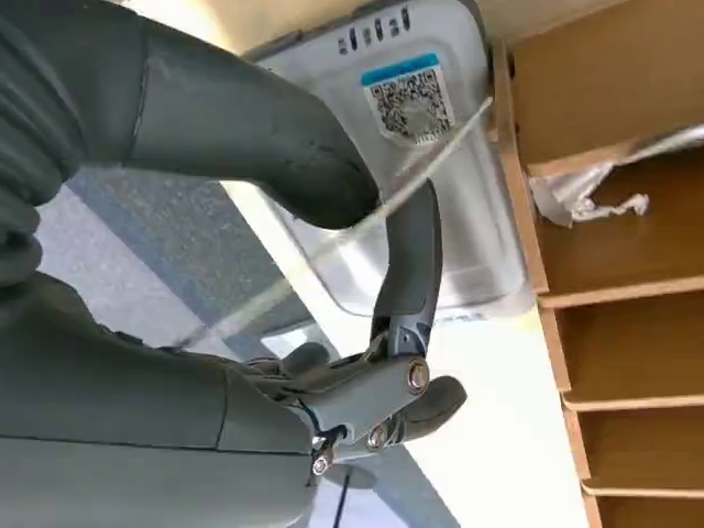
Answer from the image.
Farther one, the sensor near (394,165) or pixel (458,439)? Pixel (458,439) lies farther out.
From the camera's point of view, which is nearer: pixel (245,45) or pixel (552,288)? Looks like pixel (552,288).
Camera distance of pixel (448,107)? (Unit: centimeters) Around 13.4 cm.
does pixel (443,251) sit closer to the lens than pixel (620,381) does No
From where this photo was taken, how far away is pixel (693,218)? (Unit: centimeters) 10.2 cm.
